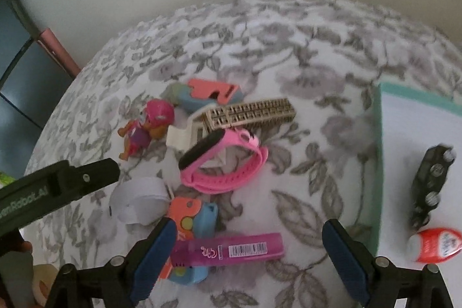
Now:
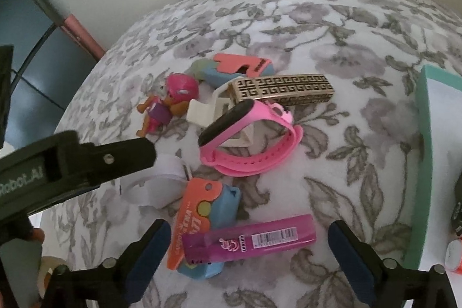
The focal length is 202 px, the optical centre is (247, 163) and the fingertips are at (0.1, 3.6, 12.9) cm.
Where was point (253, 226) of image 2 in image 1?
[230, 236]
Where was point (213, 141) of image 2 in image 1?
[191, 166]
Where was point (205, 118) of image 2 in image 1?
[182, 143]
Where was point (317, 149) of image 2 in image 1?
[282, 165]
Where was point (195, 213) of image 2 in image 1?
[180, 228]
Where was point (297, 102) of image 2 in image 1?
[263, 125]
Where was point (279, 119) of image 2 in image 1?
[247, 144]
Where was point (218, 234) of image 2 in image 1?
[200, 244]
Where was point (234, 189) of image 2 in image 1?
[212, 205]
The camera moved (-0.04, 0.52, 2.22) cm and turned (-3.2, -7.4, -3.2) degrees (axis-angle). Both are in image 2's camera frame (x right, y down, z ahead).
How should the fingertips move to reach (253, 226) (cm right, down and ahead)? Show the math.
Same point in image 1: (230, 236)
Lens distortion: small
With the camera's turn undone = (230, 236) rotated by (3.2, 7.4, 3.2) degrees = (253, 223)
Shift in y = 223 − 226 = -3 px, too small to triangulate
Depth by eye ≈ 11.6 cm
Right of the camera ≈ 0.4 cm
Down from the camera ≈ 3.8 cm
From the fingertips = (right, down, depth) − fingertips = (0.4, 3.8, 11.6) − (0.1, 3.6, 12.9) = (0.3, 0.2, -1.3) cm
If I closed now, would that point be between the fingertips? yes
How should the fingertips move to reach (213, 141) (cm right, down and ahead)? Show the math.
Same point in image 1: (191, 166)
Lens distortion: small
With the camera's turn undone = (191, 166) rotated by (3.2, 7.4, 3.2) degrees = (218, 152)
Shift in y = 152 − 141 = 11 px
Pixels from centre = 152 − 163 = -11 px
Depth = (focal length × move down − pixels from centre × move ahead) ÷ shift = (202 × 0.52 − (-11) × 2.22) ÷ 11 = (105.04 − (-24.42)) ÷ 11 = 129.46 ÷ 11 = 11.8 cm
Right of the camera = (x − centre x) × depth ÷ focal length = (213 − 247) × 11.8 ÷ 202 = -2.0 cm
Down from the camera = (y − centre y) × depth ÷ focal length = (141 − 163) × 11.8 ÷ 202 = -1.3 cm
From the fingertips = (right, down, depth) − fingertips = (-2.0, -1.3, 11.8) − (0.1, 3.6, 12.9) = (-2.1, -4.9, -1.1) cm
If I closed now, would that point be between the fingertips? no
